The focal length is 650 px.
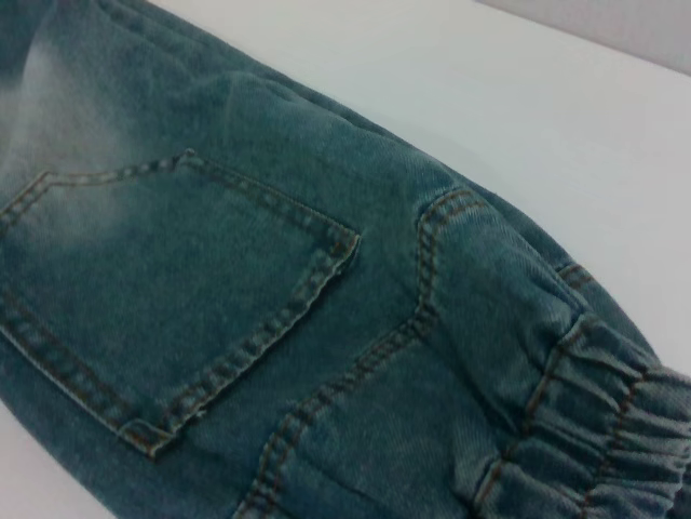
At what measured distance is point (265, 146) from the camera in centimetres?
29.9

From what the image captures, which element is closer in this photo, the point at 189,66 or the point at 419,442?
the point at 419,442

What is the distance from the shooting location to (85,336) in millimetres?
265

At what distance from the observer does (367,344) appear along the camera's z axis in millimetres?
254

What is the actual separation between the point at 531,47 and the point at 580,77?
0.03 m

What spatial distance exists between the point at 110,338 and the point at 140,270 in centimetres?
3.2

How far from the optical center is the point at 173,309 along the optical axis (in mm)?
268

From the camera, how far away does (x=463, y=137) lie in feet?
1.00

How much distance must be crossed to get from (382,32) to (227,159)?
116mm

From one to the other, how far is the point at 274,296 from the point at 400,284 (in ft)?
0.17

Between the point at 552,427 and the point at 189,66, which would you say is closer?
the point at 552,427

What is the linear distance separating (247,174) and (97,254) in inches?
2.89

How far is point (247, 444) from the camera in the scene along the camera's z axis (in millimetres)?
237

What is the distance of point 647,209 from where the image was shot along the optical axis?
272 mm

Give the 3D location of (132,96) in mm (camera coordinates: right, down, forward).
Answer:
(-107, -80, 319)

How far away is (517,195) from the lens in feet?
0.93

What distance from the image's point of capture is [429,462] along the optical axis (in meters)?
0.23

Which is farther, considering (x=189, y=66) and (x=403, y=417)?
(x=189, y=66)

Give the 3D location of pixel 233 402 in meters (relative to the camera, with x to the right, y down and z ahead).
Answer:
(-0.045, 0.053, 0.246)

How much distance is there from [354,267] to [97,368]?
0.356ft

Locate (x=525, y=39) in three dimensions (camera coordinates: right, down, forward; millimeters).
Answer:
(87, -112, 334)
